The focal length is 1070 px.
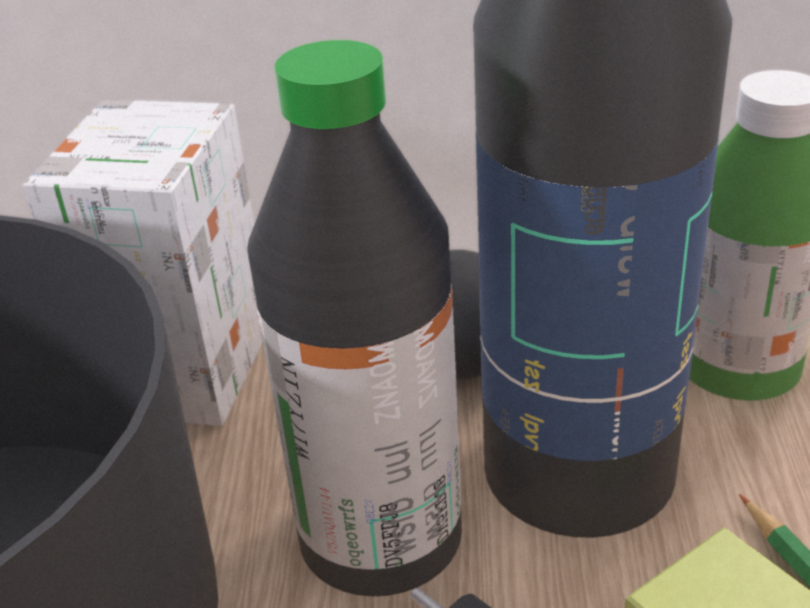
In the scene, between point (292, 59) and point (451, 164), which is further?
point (451, 164)

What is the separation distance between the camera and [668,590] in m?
0.350

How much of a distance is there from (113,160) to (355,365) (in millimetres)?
154

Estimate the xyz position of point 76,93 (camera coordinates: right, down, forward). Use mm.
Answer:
(-212, -135, 692)

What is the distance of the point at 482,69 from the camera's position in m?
0.317

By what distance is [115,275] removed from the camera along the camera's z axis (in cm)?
36.7

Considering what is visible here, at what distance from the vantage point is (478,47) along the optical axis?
31.7 centimetres

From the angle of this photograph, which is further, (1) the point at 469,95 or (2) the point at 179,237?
(1) the point at 469,95

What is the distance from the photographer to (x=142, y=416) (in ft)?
0.971

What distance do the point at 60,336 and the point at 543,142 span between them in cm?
21.0

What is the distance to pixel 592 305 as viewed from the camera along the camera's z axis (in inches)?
13.25

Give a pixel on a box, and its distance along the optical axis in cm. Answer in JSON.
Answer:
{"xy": [168, 229], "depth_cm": 40.3}

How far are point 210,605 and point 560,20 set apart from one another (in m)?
0.225

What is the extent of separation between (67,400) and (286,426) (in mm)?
126

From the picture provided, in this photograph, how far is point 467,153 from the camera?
0.710 metres

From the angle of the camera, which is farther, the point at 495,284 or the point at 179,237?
the point at 179,237

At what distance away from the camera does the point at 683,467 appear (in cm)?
42.6

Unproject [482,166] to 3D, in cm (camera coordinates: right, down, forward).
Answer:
(2.5, -4.3, 33.8)
